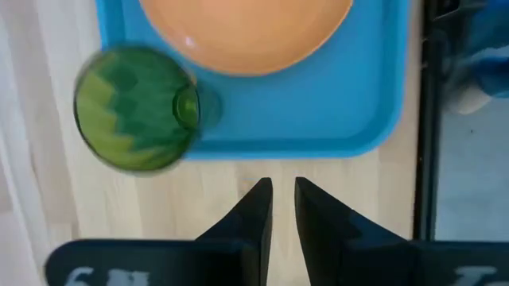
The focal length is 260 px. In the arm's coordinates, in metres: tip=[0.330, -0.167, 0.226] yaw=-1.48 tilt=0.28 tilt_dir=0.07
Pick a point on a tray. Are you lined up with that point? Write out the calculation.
Tray: at (315, 110)
Going straight down, the gripper lands at: (264, 148)
Offset right in the picture ≈ 0.068 m
Offset up in the picture ≈ 0.049 m
Picture right, in the arm's axes = (cos(yaw), sin(yaw)) = (cos(-1.48), sin(-1.48)) = (0.091, -0.996)
Picture up, in the arm's axes = (-sin(yaw), cos(yaw)) = (0.996, 0.091)
Move = offset right × picture right + offset up × picture up = 0.068 × (0.091, -0.996) + 0.049 × (0.996, 0.091) = (0.055, -0.063) m
Goal = tip + move = (0.330, -0.167) + (0.055, -0.063) = (0.385, -0.230) m
Length of the move = √(0.055² + (-0.063)²) = 0.084 m
Lined up (within 0.02 m)? 0.084 ≥ 0.02, so no
